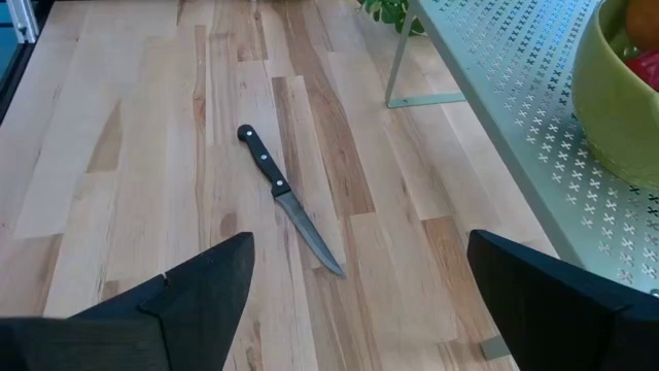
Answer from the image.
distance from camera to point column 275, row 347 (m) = 0.279
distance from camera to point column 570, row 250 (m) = 0.183
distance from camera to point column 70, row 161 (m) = 0.363
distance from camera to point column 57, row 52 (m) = 0.459
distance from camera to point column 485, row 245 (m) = 0.097
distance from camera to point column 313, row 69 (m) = 0.481
